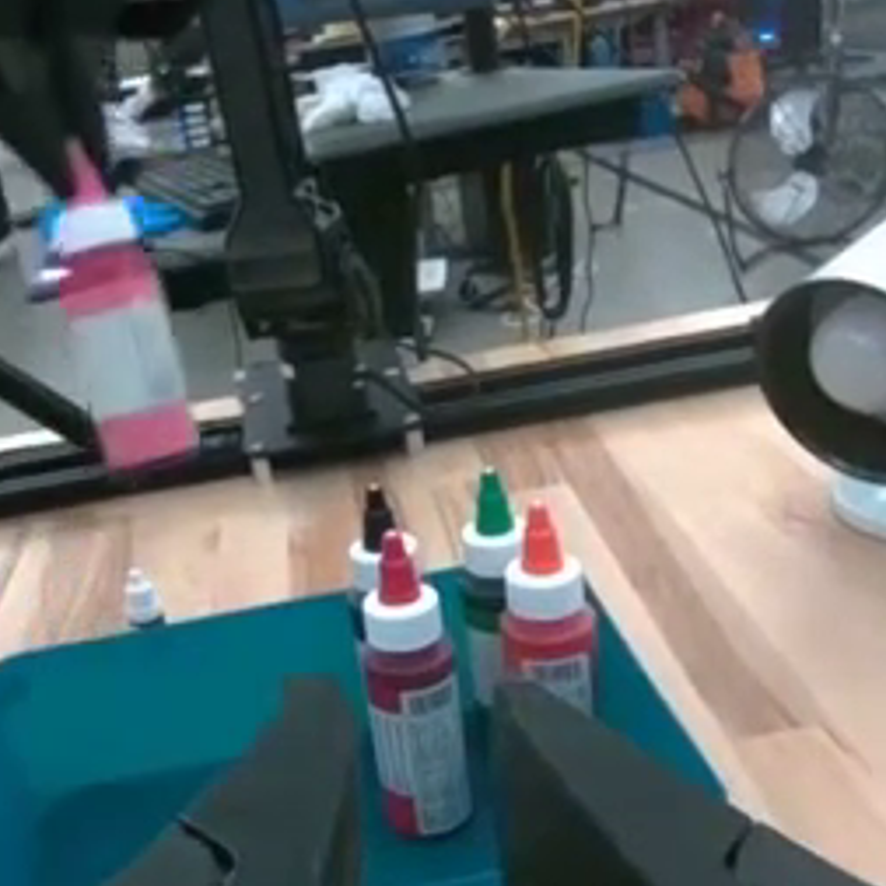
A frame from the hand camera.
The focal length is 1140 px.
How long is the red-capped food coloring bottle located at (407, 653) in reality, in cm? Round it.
12
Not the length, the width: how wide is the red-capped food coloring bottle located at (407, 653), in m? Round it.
0.03
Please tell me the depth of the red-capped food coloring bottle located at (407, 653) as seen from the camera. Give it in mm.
399
